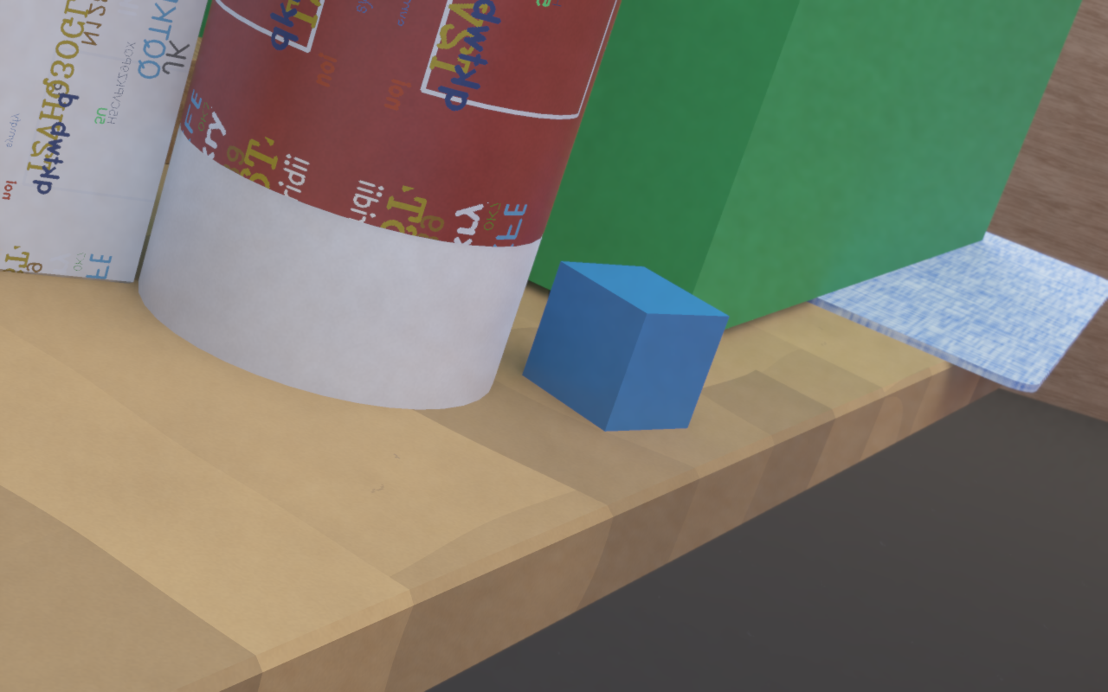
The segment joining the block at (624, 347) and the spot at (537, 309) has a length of 87 mm.
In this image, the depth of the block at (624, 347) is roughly 409 mm.
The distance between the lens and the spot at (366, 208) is 363 mm.
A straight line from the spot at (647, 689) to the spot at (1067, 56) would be 2439 mm long.
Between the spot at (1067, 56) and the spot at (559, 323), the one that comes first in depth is the spot at (559, 323).
